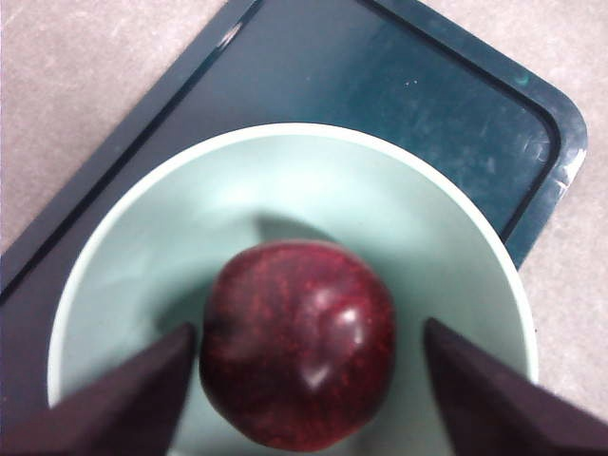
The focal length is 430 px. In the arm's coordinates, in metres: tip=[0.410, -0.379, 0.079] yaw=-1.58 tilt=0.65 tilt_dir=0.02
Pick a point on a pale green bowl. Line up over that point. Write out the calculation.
Pale green bowl: pixel (286, 191)
Spot straight below the gripper: (314, 332)
Gap right in the picture ≈ -0.009 m
Gap up in the picture ≈ 0.048 m
Picture right, in the arm's axes = (cos(yaw), sin(yaw)) = (cos(-1.58), sin(-1.58)) = (-0.009, -1.000)
Picture up, in the arm's axes = (-sin(yaw), cos(yaw)) = (1.000, -0.009)
Move = gap right × picture right + gap up × picture up = -0.009 × (-0.009, -1.000) + 0.048 × (1.000, -0.009) = (0.048, 0.009) m
Goal = tip + move = (0.410, -0.379) + (0.048, 0.009) = (0.458, -0.370) m
Length of the move = √(0.048² + 0.009²) = 0.049 m
Lined up before moving (within 0.02 m)? 0.049 ≥ 0.02, so no
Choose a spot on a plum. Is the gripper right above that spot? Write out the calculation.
Plum: pixel (299, 379)
Spot straight below the gripper: (314, 332)
Gap right in the picture ≈ -0.003 m
Gap up in the picture ≈ -0.012 m
Picture right, in the arm's axes = (cos(yaw), sin(yaw)) = (cos(-1.58), sin(-1.58)) = (-0.009, -1.000)
Picture up, in the arm's axes = (-sin(yaw), cos(yaw)) = (1.000, -0.009)
Move = gap right × picture right + gap up × picture up = -0.003 × (-0.009, -1.000) + (-0.012) × (1.000, -0.009) = (-0.012, 0.003) m
Goal = tip + move = (0.410, -0.379) + (-0.012, 0.003) = (0.398, -0.376) m
Length of the move = √((-0.012)² + 0.003²) = 0.012 m
Lined up (within 0.02 m)? 0.012 < 0.02, so yes
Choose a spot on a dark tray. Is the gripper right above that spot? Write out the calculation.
Dark tray: pixel (381, 76)
Spot straight below the gripper: (314, 332)
Gap right in the picture ≈ 0.030 m
Gap up in the picture ≈ 0.110 m
Picture right, in the arm's axes = (cos(yaw), sin(yaw)) = (cos(-1.58), sin(-1.58)) = (-0.009, -1.000)
Picture up, in the arm's axes = (-sin(yaw), cos(yaw)) = (1.000, -0.009)
Move = gap right × picture right + gap up × picture up = 0.030 × (-0.009, -1.000) + 0.110 × (1.000, -0.009) = (0.110, -0.031) m
Goal = tip + move = (0.410, -0.379) + (0.110, -0.031) = (0.520, -0.410) m
Length of the move = √(0.110² + (-0.031)²) = 0.114 m
Lined up (within 0.02 m)? 0.114 ≥ 0.02, so no
